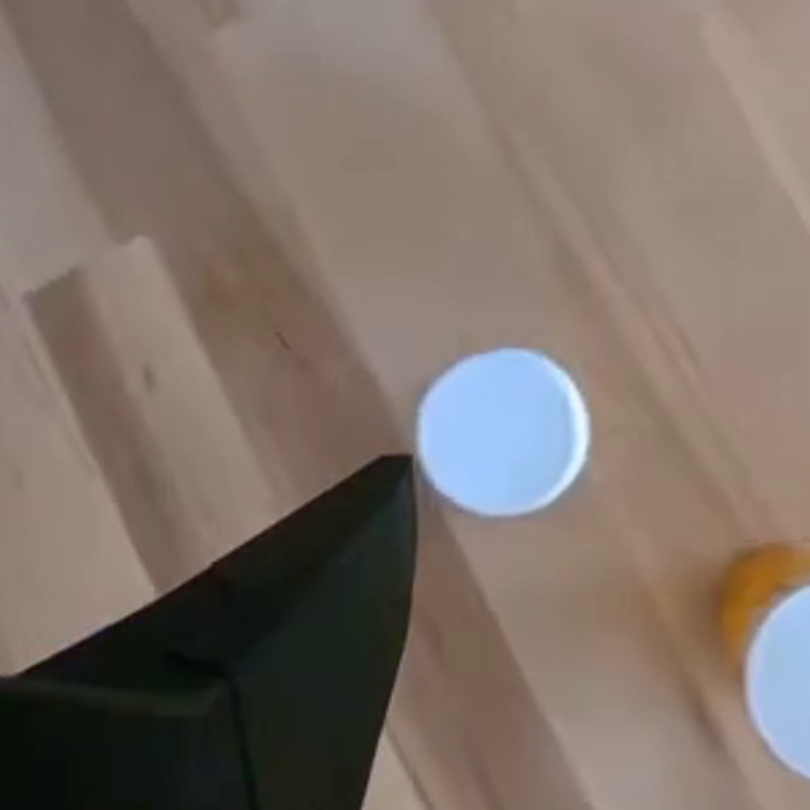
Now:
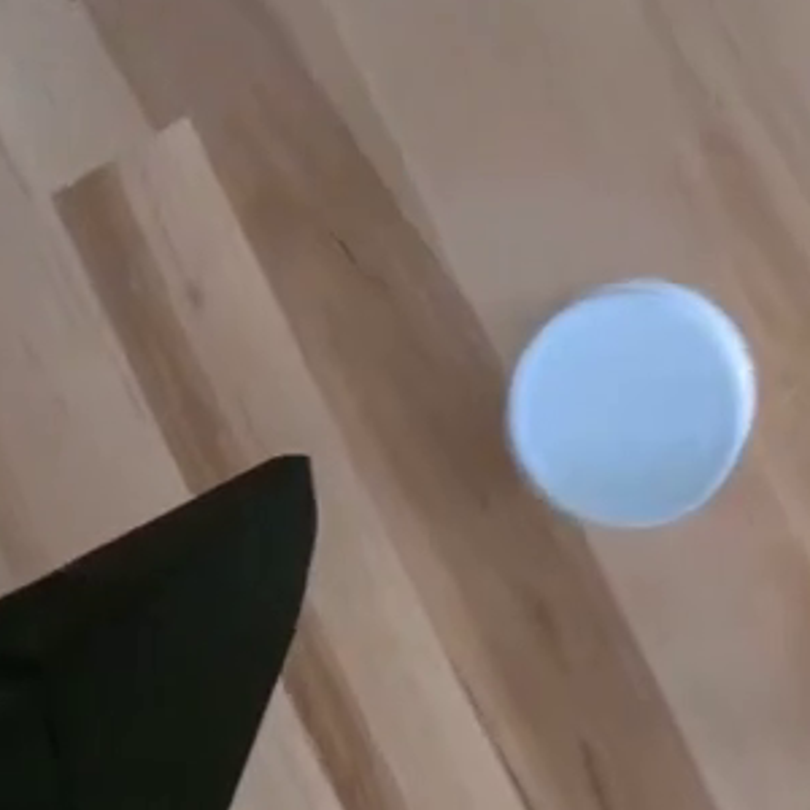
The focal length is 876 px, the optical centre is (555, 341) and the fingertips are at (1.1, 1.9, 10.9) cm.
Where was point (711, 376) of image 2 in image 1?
[557, 412]
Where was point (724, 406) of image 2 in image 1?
[563, 424]
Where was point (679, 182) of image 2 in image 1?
[530, 276]
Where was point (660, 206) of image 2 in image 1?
[518, 297]
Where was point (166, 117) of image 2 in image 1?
[126, 234]
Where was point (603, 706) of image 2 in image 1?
[477, 693]
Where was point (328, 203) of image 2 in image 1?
[261, 301]
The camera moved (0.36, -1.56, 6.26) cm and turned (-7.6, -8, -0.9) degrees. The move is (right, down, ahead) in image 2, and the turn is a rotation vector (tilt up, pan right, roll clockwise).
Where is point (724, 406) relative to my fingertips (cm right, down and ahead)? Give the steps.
Same point in image 1: (563, 424)
Lens distortion: small
Without the rotation = (563, 424) rotated by (7.6, 8, 0.9) degrees = (686, 309)
Parallax in y = 309 − 406 = -97 px
Pixels from centre = 309 − 341 = -32 px
Depth = (focal length × move down − pixels from centre × move ahead) ÷ parallax = (876 × (-1.56) − (-32) × 6.26) ÷ (-97) = (-1366.56 − (-200.32)) ÷ (-97) = -1166.24 ÷ (-97) = 12.0 cm
Right of the camera = (x − centre x) × depth ÷ focal length = (724 − 555) × 12.0 ÷ 876 = 2.3 cm
Down from the camera = (y − centre y) × depth ÷ focal length = (406 − 341) × 12.0 ÷ 876 = 0.9 cm
Offset = (right, down, depth) − fingertips = (2.3, 0.9, 12.0) − (1.1, 1.9, 10.9) = (1.2, -1.0, 1.1) cm
Between the fingers? maybe
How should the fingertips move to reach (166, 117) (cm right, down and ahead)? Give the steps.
Same point in image 1: (126, 234)
Lens distortion: small
Without the rotation = (126, 234) rotated by (7.6, 8, 0.9) degrees = (263, 117)
Parallax in x = 263 − 166 = 97 px
Pixels from centre = 263 − 555 = -292 px
Depth = (focal length × move right − pixels from centre × move ahead) ÷ parallax = (876 × 0.36 − (-292) × 6.26) ÷ 97 = (315.36 − (-1827.92)) ÷ 97 = 2143.28 ÷ 97 = 22.1 cm
Right of the camera = (x − centre x) × depth ÷ focal length = (166 − 555) × 22.1 ÷ 876 = -9.8 cm
Down from the camera = (y − centre y) × depth ÷ focal length = (117 − 341) × 22.1 ÷ 876 = -5.7 cm
Offset = (right, down, depth) − fingertips = (-9.8, -5.7, 22.1) − (1.1, 1.9, 10.9) = (-10.9, -7.6, 11.2) cm
Between the fingers? no
